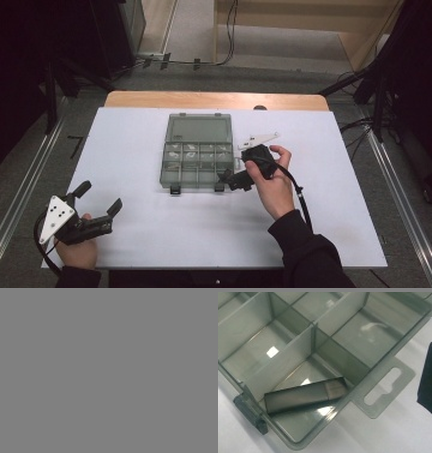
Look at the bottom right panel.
How far into the scene is the small shiny metal stick seen at (x=307, y=393), counting from the camera (m)? A rough figure will do.

0.18

Which one is closer to the lens, the surface at (x=388, y=368) or the surface at (x=241, y=340), in this image?

surface at (x=388, y=368)

Depth order question: does the surface at (x=380, y=367) come after the surface at (x=409, y=302) going away from the camera? True or false?

false

